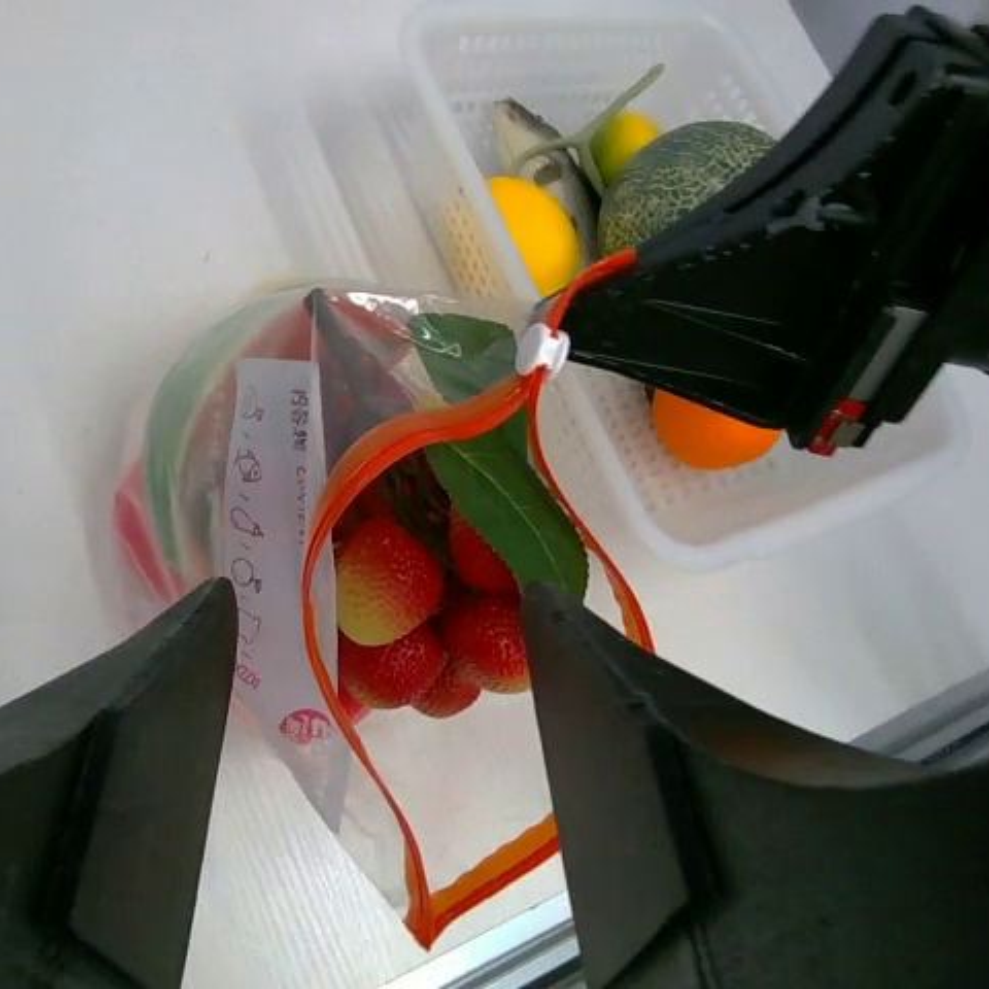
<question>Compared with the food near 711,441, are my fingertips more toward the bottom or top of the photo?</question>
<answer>The fingertips are closer to the bottom edge than the food near 711,441.</answer>
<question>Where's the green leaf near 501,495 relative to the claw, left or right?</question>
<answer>right</answer>
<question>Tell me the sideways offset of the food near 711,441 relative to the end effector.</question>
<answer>Estimate: 0.185 meters right.</answer>
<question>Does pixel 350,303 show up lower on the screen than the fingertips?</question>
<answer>No.</answer>
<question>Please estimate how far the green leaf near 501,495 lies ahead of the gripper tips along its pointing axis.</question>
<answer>Roughly 0.071 meters.</answer>
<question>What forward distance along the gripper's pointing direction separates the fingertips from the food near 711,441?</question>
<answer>0.250 meters in the pointing direction.</answer>
